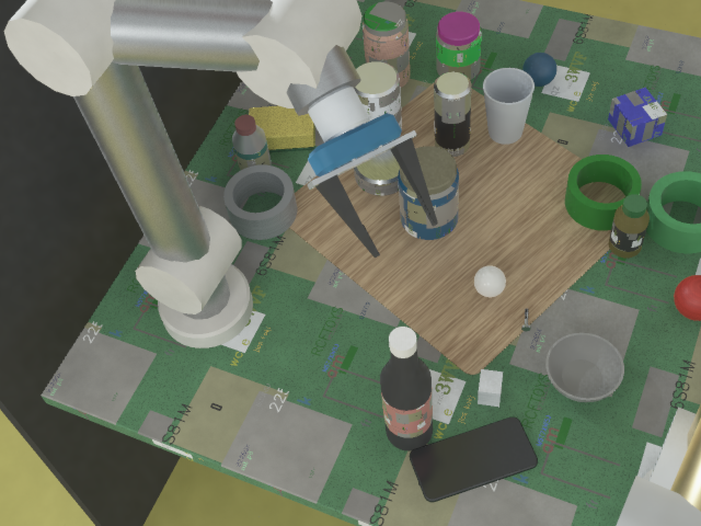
**Question:** The jar at (x=458, y=44) closer than 200 cm to the lens?
[A] Yes
[B] No
**Answer:** A

**Question:** The surface at (x=2, y=46) closer than 80 cm to the lens?
[A] Yes
[B] No
**Answer:** B

**Question:** The ball at (x=540, y=68) closer than 400 cm to the lens?
[A] Yes
[B] No
**Answer:** A

**Question:** The bottle at (x=406, y=392) closer than 270 cm to the lens?
[A] No
[B] Yes
**Answer:** B

**Question:** The surface at (x=117, y=45) closer than 190 cm to the lens?
[A] No
[B] Yes
**Answer:** B

**Question:** The surface at (x=172, y=299) closer than 63 cm to the lens?
[A] Yes
[B] No
**Answer:** B

